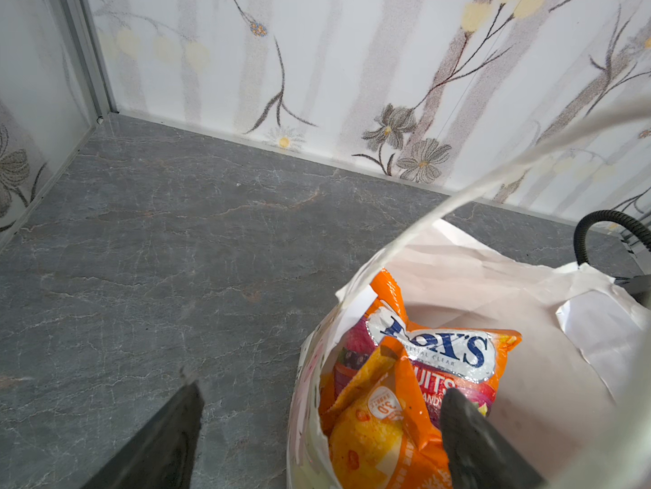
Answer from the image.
how far do the fingers have to go forward to get to the orange packet at pixel [379, 447]
Report lengths in cm.
Answer: 2.8 cm
Looking at the gripper, is the orange packet at pixel [379, 447] off to its left or its right?
A: left
B: right
Answer: B
How far do you have to raise or lower the gripper, in its own frame, to point straight at the orange packet at pixel [379, 447]?
A: 7.3 cm down
B: 7.3 cm up
Answer: A
